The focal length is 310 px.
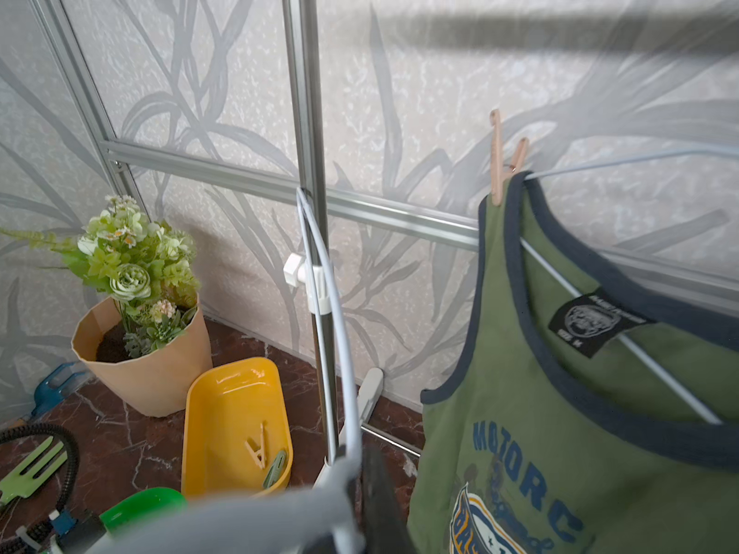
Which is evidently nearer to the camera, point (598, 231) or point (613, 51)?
point (613, 51)

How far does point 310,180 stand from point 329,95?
24.3 cm

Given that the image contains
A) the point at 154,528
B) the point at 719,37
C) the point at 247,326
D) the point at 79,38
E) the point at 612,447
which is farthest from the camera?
the point at 247,326

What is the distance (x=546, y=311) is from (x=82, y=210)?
0.82 metres

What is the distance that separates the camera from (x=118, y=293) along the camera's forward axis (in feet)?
1.50

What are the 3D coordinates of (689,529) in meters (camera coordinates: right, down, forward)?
(0.135, 0.100, 0.137)

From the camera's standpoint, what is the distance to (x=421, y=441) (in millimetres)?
577

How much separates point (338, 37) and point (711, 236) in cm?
44.2

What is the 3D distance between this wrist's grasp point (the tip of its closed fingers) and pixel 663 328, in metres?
0.17

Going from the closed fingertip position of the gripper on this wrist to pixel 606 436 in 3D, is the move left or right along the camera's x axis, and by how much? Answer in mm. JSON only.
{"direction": "right", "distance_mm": 137}

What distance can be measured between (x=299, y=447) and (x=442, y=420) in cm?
29.8

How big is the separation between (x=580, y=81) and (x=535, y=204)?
144 millimetres

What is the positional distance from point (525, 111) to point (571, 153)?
0.208 feet

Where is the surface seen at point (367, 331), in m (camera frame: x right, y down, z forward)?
(-0.005, 0.101, 0.615)

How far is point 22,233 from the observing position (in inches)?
18.44

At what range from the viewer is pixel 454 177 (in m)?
0.40

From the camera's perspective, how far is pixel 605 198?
0.35 m

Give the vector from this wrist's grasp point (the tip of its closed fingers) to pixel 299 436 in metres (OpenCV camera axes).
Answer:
(-0.127, 0.226, 0.477)

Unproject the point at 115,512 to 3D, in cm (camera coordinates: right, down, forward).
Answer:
(-33.3, 28.7, 39.0)

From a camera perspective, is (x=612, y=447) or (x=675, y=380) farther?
(x=612, y=447)

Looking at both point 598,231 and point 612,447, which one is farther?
point 598,231

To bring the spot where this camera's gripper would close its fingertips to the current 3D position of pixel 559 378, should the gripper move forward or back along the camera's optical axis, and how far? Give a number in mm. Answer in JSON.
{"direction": "forward", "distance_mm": 119}

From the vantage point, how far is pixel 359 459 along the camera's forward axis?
85mm

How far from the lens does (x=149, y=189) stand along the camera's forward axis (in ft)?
2.14

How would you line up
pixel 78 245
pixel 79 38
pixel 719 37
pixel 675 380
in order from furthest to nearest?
pixel 79 38, pixel 78 245, pixel 719 37, pixel 675 380

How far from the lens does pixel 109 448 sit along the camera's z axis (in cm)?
53.8

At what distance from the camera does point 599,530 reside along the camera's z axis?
0.586ft
